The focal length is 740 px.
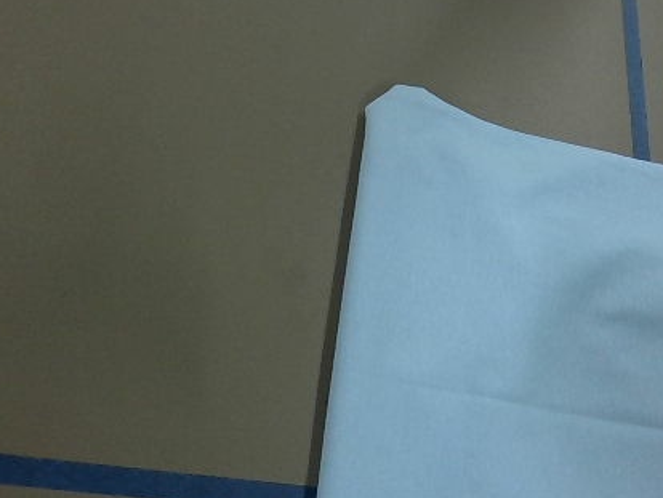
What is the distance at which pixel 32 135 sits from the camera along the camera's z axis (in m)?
0.302

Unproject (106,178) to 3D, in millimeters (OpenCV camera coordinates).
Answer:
(-92, -29, 304)

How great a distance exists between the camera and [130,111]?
317mm

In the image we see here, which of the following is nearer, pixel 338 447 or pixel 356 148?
pixel 338 447

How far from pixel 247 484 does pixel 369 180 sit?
13.9 centimetres

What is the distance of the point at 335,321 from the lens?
0.309 meters

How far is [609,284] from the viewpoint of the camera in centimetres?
34.6

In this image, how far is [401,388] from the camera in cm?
30.2

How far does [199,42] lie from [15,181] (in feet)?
0.338

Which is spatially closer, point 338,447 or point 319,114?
point 338,447

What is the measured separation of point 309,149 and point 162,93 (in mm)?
69

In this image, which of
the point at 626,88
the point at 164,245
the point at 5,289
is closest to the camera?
the point at 5,289

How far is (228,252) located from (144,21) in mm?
115

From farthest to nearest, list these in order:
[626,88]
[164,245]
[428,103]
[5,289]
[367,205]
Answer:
[626,88] → [428,103] → [367,205] → [164,245] → [5,289]

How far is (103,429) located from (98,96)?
0.453 ft

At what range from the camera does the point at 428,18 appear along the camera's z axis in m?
0.375

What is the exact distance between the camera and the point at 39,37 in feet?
1.041

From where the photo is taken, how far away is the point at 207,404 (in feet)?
0.931

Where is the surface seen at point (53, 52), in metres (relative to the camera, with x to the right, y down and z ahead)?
(-0.118, -0.084, 0.317)

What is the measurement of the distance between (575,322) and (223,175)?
0.556 ft

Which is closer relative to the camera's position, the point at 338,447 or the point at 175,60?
the point at 338,447

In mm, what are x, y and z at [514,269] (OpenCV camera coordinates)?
(83, 9, 336)

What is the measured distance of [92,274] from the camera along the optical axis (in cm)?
28.9
